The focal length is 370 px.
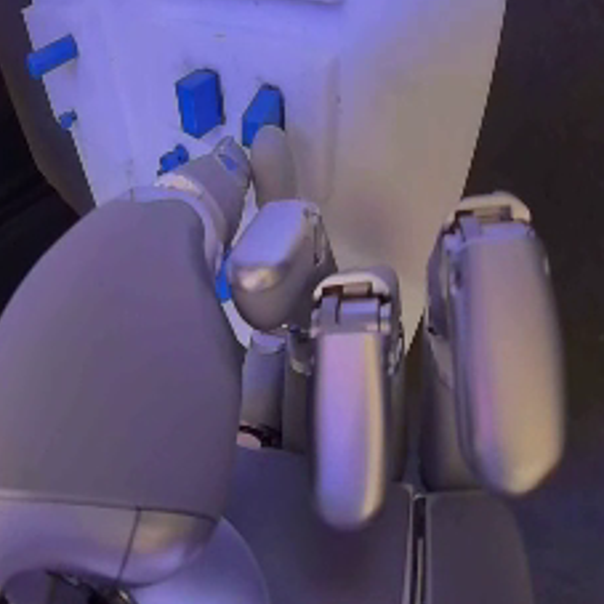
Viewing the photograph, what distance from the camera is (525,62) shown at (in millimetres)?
101

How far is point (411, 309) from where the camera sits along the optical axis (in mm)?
186

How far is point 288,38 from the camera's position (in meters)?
0.132

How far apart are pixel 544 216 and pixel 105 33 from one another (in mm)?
266

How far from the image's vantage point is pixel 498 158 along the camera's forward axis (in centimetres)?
12.6

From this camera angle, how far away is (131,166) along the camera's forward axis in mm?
269

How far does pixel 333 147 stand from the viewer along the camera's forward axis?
0.156 meters

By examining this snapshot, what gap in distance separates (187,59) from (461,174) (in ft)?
0.460

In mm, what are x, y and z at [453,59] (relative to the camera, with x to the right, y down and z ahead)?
(56, -64, 111)

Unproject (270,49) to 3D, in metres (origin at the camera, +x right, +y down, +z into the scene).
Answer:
(-0.011, -0.085, 0.139)

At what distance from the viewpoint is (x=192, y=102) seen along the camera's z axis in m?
0.151

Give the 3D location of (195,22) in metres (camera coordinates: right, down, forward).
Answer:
(-0.048, -0.108, 0.149)

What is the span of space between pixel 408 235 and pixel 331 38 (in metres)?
0.076

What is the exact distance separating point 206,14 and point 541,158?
152 millimetres

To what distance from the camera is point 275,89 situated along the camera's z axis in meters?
0.147

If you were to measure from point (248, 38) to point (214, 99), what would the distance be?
0.032 metres

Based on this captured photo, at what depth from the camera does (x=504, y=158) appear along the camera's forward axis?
12.5cm
